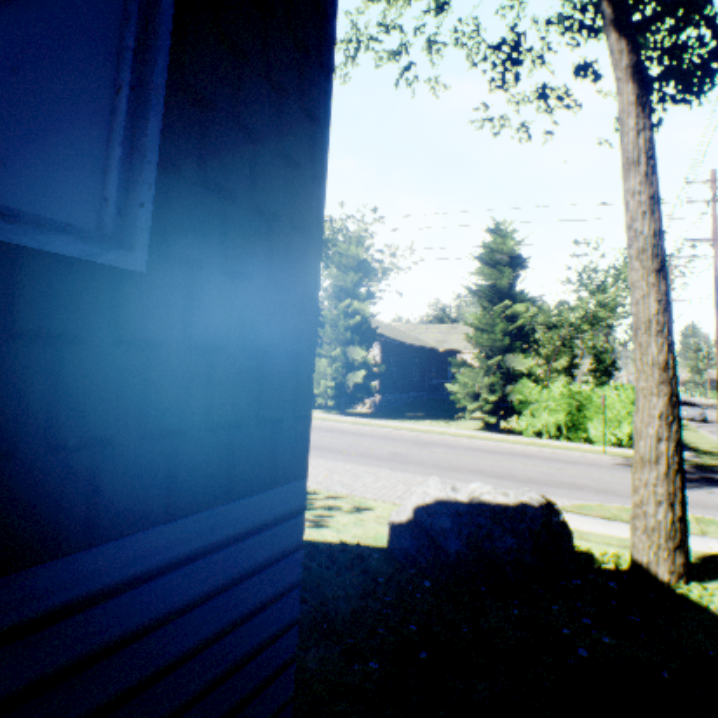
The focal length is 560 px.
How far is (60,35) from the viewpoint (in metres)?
3.41

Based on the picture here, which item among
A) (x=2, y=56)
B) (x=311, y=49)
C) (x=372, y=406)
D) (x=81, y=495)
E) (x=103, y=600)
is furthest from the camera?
(x=372, y=406)

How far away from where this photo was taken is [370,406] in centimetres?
3584

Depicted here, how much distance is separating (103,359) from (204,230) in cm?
62

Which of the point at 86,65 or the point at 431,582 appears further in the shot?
the point at 431,582

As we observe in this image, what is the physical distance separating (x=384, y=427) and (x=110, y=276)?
2547 centimetres

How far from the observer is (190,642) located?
207cm

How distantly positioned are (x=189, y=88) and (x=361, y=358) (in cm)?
2997

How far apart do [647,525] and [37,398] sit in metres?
10.1

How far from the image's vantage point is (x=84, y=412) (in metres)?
1.54

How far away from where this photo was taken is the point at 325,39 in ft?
8.83

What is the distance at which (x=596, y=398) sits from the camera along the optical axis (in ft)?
85.8

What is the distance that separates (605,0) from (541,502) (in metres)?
8.66

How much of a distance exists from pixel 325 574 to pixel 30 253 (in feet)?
26.1

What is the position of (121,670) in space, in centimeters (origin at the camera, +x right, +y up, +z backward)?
(-72, -92, -177)

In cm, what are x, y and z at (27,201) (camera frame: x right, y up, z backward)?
(-222, 105, -345)

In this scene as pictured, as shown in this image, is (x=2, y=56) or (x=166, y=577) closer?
(x=166, y=577)

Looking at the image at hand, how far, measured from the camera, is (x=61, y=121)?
11.0ft

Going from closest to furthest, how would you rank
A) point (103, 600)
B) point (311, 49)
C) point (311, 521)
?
point (103, 600)
point (311, 49)
point (311, 521)

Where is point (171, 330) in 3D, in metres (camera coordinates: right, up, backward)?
(-0.63, 0.10, -1.83)

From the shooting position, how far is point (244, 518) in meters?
2.32

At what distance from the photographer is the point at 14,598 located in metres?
1.41

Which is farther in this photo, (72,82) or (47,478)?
(72,82)
